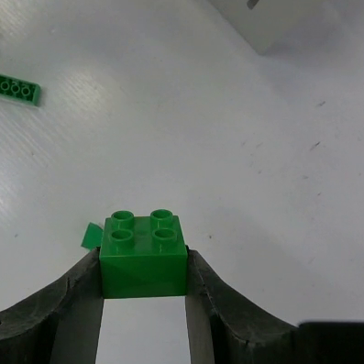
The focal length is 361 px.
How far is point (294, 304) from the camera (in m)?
0.33
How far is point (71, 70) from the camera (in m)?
0.29
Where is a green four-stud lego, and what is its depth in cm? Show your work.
Location: (143, 255)
Edges: (99, 255), (186, 252)
Size in pixels = √((186 − 99)² + (255 − 252)²) = 87 px
Physical size ≈ 3.1 cm
Depth = focal length × physical size / size in pixels = 361 × 3.1 / 87 = 12.9 cm
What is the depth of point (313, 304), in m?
0.33
